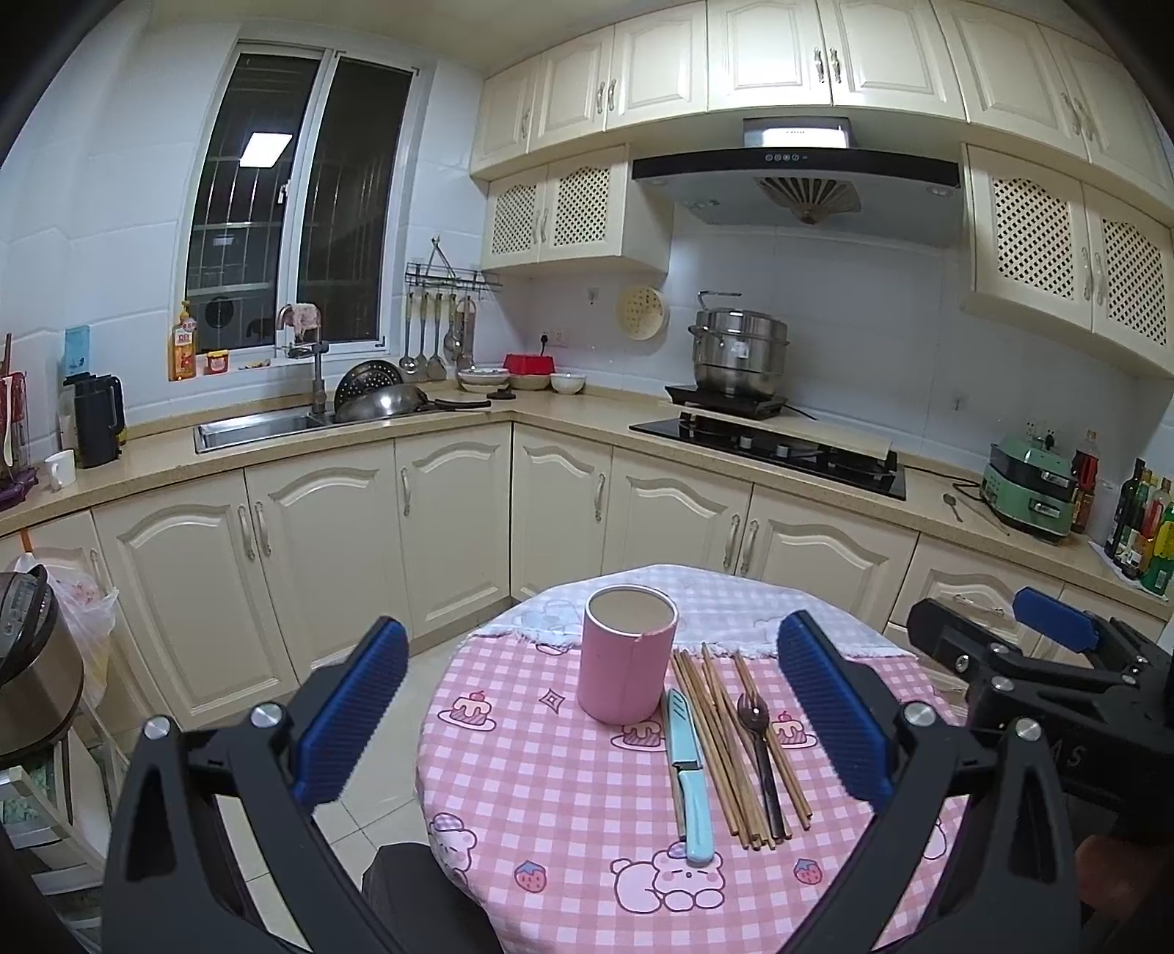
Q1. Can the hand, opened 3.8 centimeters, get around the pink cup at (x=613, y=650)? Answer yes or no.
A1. no

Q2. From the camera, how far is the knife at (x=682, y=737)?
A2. 35.8 centimeters

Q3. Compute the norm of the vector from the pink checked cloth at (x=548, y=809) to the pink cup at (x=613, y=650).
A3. 14.3 centimeters

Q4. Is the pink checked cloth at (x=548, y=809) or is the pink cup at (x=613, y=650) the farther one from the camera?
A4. the pink cup

